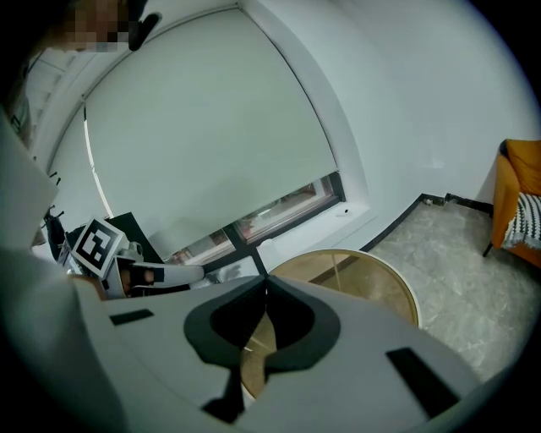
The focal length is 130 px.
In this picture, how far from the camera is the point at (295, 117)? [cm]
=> 70.5 cm
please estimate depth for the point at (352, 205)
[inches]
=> 34.0 in
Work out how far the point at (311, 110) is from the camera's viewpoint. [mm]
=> 707 mm
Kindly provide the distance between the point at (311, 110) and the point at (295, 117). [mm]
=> 145 mm
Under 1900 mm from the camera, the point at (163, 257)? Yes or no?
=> Yes
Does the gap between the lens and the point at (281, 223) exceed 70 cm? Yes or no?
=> Yes
